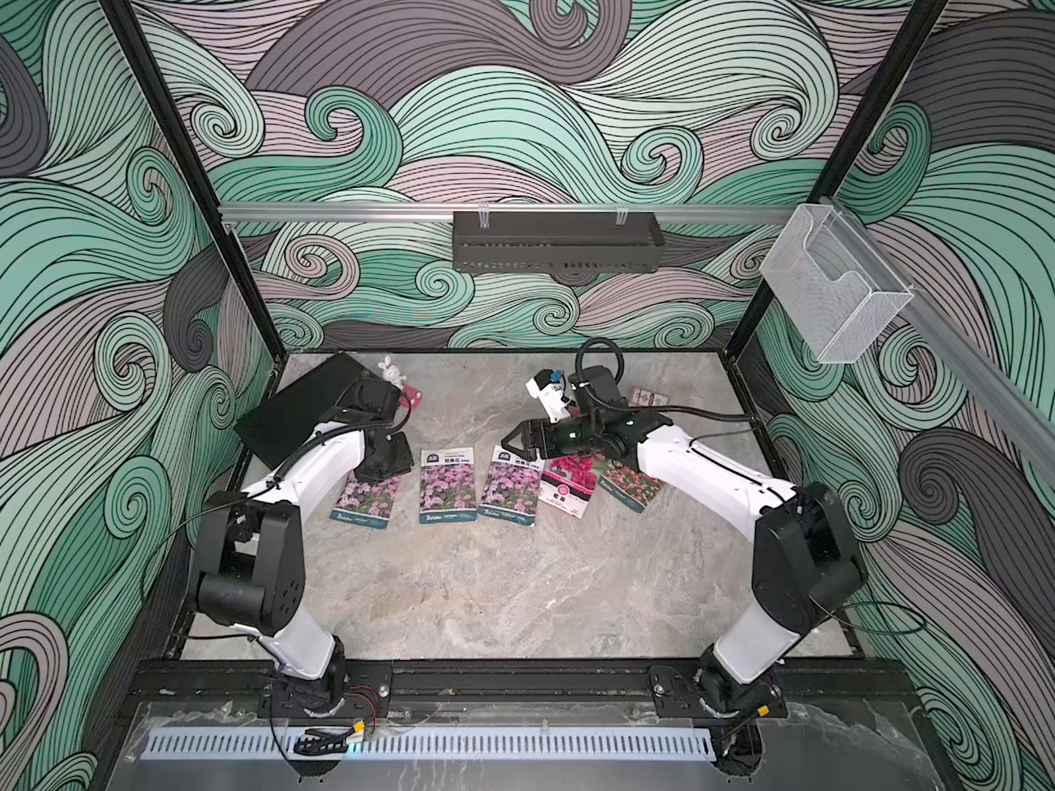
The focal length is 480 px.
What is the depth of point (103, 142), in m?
0.710
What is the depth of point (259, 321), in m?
1.174
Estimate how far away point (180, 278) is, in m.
0.887
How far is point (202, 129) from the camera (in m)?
0.860
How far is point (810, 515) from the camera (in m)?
0.505
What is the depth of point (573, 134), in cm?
86.8
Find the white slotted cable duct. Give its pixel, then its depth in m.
(210, 745), 0.711 m
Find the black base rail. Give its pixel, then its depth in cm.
(155, 690), 75.5 cm
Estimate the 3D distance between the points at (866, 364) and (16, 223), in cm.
127.9
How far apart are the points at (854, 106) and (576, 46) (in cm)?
49.9
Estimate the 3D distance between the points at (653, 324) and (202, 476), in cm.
108.3
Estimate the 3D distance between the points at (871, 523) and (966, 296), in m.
0.403
